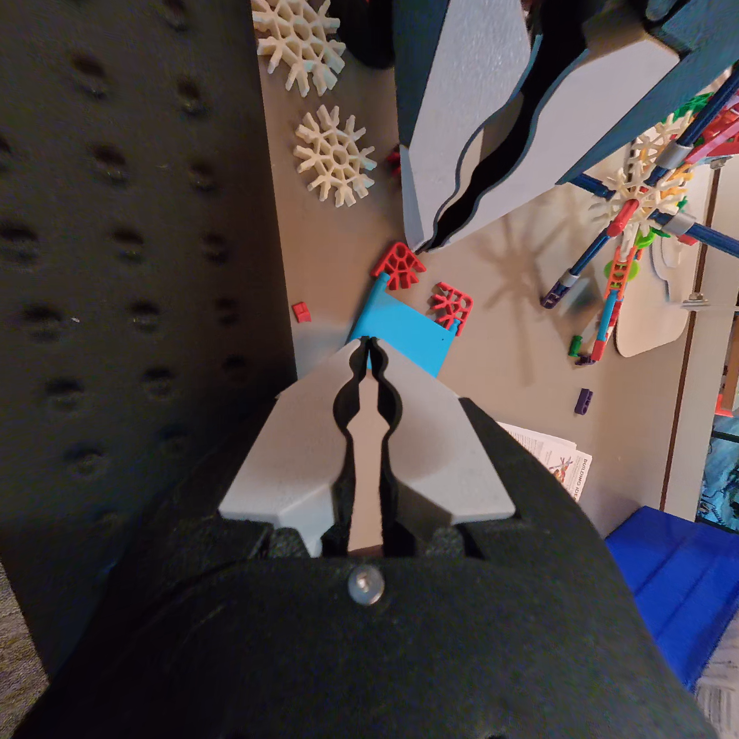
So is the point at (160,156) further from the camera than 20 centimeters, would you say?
No

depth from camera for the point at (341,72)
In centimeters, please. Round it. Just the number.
14

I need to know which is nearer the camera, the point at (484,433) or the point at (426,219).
point at (484,433)

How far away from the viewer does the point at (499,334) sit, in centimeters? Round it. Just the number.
22

